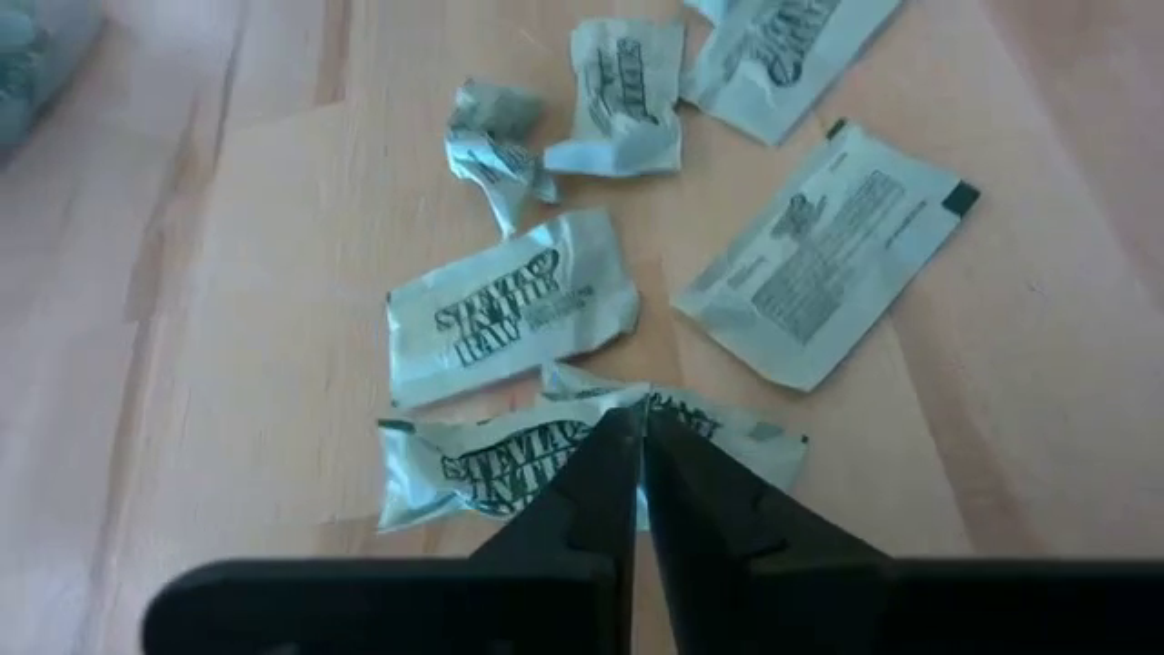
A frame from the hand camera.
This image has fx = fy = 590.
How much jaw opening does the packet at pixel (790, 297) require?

3cm

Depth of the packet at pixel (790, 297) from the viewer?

12cm

